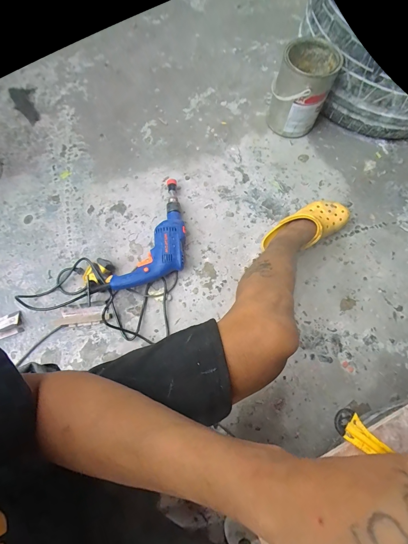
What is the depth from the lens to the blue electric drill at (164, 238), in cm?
75.0
